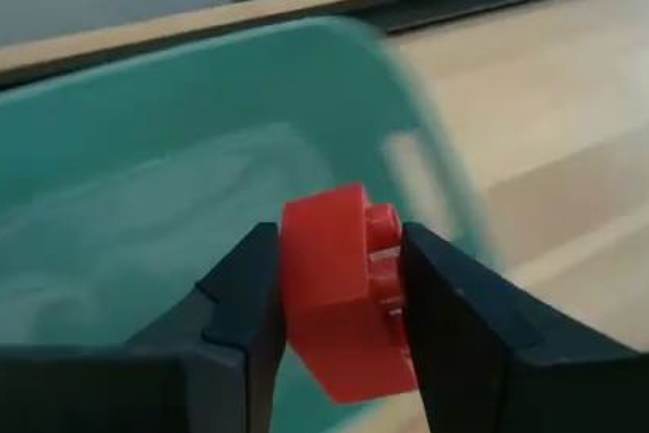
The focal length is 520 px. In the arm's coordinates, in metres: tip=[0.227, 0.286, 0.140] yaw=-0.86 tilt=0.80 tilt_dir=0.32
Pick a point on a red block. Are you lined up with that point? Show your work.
Red block: at (343, 292)
Spot straight below the gripper: (337, 253)
Gap right in the image ~ -0.008 m
Gap up in the image ~ -0.011 m
Image right, in the arm's axes = (cos(yaw), sin(yaw)) = (cos(-0.86), sin(-0.86)) = (0.652, -0.758)
Image up, in the arm's axes = (-sin(yaw), cos(yaw)) = (0.758, 0.652)
Move = gap right * image right + gap up * image up = -0.008 * (0.652, -0.758) + (-0.011) * (0.758, 0.652) = (-0.014, -0.001) m
Goal = tip + move = (0.227, 0.286) + (-0.014, -0.001) = (0.213, 0.285) m
Distance to move = sqrt((-0.014)**2 + (-0.001)**2) = 0.014 m
Lined up (within 0.02 m)? 0.014 < 0.02, so yes
